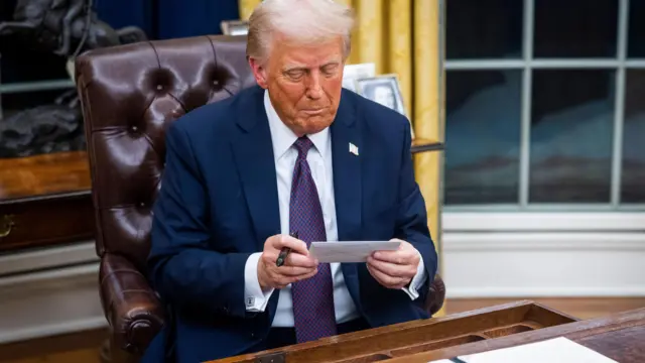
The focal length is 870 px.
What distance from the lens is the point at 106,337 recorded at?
131 inches

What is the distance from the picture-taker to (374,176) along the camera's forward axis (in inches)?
75.7

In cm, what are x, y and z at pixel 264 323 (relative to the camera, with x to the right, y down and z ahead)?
(-12, 29, 180)

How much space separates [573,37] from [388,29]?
3.74 ft

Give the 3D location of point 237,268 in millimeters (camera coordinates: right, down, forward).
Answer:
(-171, 175, 1752)

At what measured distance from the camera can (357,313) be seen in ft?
6.21

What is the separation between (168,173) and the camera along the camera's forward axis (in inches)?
74.4

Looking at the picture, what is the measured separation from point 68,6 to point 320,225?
1.54m

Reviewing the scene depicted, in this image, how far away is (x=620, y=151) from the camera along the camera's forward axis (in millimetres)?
3658

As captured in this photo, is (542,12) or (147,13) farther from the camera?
(542,12)

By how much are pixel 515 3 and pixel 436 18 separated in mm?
837

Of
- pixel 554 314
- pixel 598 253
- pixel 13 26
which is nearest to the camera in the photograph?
pixel 554 314

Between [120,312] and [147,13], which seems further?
[147,13]

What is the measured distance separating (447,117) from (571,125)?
0.59 meters

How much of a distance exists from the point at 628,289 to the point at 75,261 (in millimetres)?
2248

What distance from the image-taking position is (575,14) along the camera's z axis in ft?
12.8

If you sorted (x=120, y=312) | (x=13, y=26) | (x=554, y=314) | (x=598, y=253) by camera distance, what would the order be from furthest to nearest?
(x=598, y=253) > (x=13, y=26) > (x=120, y=312) > (x=554, y=314)

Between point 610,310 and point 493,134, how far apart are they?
0.95 meters

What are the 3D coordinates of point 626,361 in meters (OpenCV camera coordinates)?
(0.47, 0.28, 1.35)

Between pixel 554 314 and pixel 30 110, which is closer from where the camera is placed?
pixel 554 314

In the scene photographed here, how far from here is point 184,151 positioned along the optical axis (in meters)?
1.87

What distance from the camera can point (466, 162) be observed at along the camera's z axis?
157 inches

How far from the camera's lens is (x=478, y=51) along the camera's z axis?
12.8 feet
